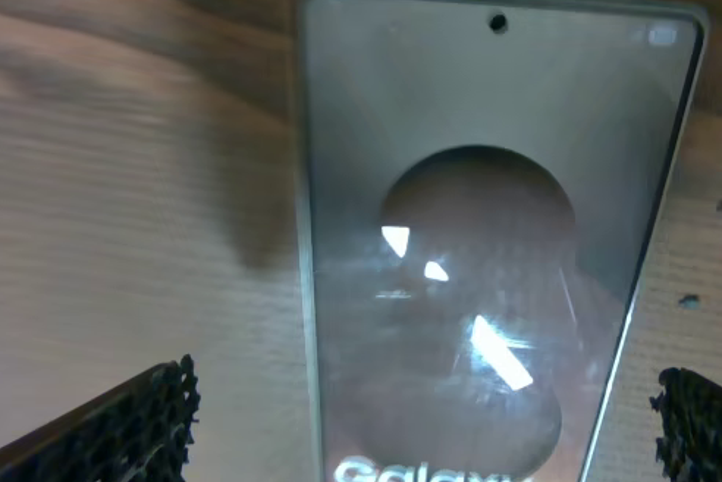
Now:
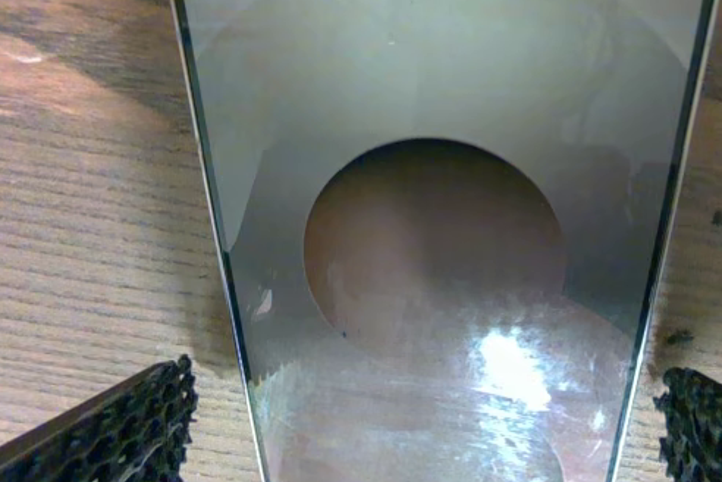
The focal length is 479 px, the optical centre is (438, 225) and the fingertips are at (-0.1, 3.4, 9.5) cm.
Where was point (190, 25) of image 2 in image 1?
[308, 56]
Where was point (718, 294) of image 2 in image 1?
[718, 266]
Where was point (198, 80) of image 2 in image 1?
[310, 95]
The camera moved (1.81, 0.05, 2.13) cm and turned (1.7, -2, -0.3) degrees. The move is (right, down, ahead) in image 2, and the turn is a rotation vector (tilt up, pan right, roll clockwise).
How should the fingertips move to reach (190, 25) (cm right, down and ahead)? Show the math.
Match in image 1: (308, 56)
Lens distortion: small
With the camera's turn undone = (308, 56) rotated by (-1.7, 2, 0.3) degrees = (328, 73)
Shift in x = 328 − 190 = 138 px
Pixels from centre = 328 − 438 = -110 px
Depth = (focal length × move right − pixels from centre × move ahead) / shift = (479 × 1.81 − (-110) × 2.13) / 138 = (866.99 − (-234.3)) / 138 = 1101.29 / 138 = 8.0 cm
Right of the camera = (x − centre x) × depth / focal length = (190 − 438) × 8.0 / 479 = -4.1 cm
Down from the camera = (y − centre y) × depth / focal length = (25 − 225) × 8.0 / 479 = -3.3 cm
Offset = (right, down, depth) − fingertips = (-4.1, -3.3, 8.0) − (-0.1, 3.4, 9.5) = (-4.0, -6.7, -1.5) cm
Between the fingers? no
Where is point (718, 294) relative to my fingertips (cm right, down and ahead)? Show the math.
Match in image 1: (718, 266)
Lens distortion: small
With the camera's turn undone = (718, 266) rotated by (-1.7, 2, 0.3) degrees = (742, 283)
Shift in x = 742 − 718 = 24 px
Pixels from centre = 742 − 438 = 304 px
Depth = (focal length × move right − pixels from centre × move ahead) / shift = (479 × 1.81 − 304 × 2.13) / 24 = (866.99 − 647.52) / 24 = 219.47 / 24 = 9.1 cm
Right of the camera = (x − centre x) × depth / focal length = (718 − 438) × 9.1 / 479 = 5.3 cm
Down from the camera = (y − centre y) × depth / focal length = (294 − 225) × 9.1 / 479 = 1.3 cm
Offset = (right, down, depth) − fingertips = (5.3, 1.3, 9.1) − (-0.1, 3.4, 9.5) = (5.4, -2.1, -0.4) cm
Between the fingers? no
